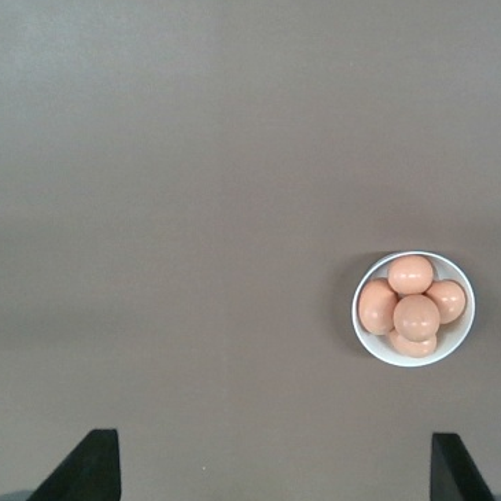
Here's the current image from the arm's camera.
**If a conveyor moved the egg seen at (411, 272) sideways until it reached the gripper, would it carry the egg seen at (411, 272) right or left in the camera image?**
Left

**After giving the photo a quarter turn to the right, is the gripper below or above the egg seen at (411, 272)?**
Above

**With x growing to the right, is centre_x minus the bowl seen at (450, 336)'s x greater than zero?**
No

